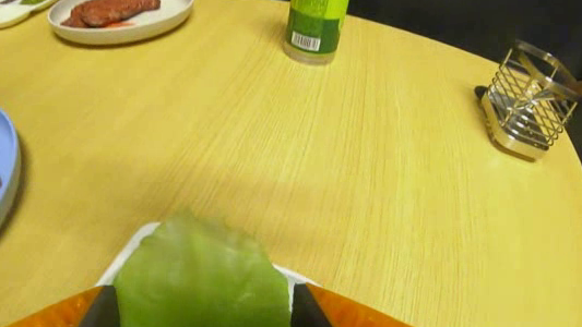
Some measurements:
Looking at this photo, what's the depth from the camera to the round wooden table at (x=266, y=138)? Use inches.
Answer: 11.5in.
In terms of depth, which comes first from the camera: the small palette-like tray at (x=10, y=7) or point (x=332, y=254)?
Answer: Point (x=332, y=254).
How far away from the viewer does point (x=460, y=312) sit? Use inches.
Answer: 8.2in.
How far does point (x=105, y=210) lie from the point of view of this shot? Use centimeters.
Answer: 21.6cm.
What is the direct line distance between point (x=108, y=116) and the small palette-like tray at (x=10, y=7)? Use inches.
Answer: 15.5in.
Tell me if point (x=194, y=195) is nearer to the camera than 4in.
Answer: No.
